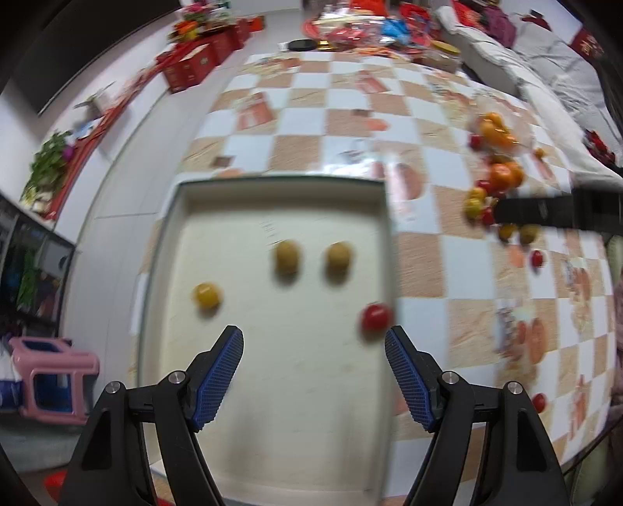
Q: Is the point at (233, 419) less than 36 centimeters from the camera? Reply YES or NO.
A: YES
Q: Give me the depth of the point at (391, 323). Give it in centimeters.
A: about 17.6 centimeters
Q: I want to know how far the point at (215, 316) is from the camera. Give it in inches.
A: about 7.7 inches
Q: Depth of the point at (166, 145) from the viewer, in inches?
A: about 42.6 inches
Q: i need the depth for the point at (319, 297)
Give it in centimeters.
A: about 20.0 centimeters
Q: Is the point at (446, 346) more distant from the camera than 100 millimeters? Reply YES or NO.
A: YES
